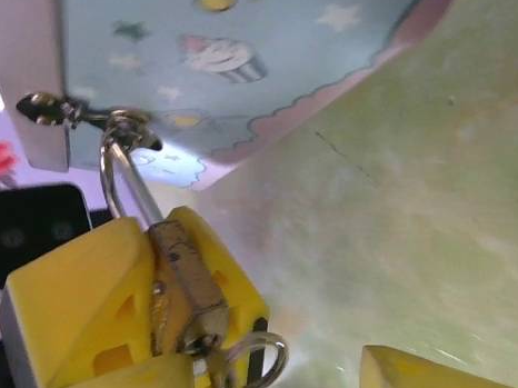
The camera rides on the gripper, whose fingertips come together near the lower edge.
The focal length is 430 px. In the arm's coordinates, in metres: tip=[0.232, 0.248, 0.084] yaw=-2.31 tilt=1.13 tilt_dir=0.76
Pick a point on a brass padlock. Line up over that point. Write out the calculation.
Brass padlock: pixel (187, 277)
Spot straight below the gripper: (506, 284)
Offset right in the image: about -0.011 m
Offset up in the image: about 0.021 m
Image right, in the arm's axes = (cos(yaw), sin(yaw)) = (cos(-2.31), sin(-2.31)) = (-0.674, -0.739)
Image up, in the arm's axes = (-sin(yaw), cos(yaw)) = (0.739, -0.674)
Move = offset right * image right + offset up * image up = -0.011 * (-0.674, -0.739) + 0.021 * (0.739, -0.674) = (0.023, -0.006) m
Target = tip + move = (0.232, 0.248) + (0.023, -0.006) = (0.255, 0.242) m
Length of the move = sqrt(0.023^2 + (-0.006)^2) = 0.024 m
Lined up before the move (within 0.02 m)? 0.024 >= 0.02, so no
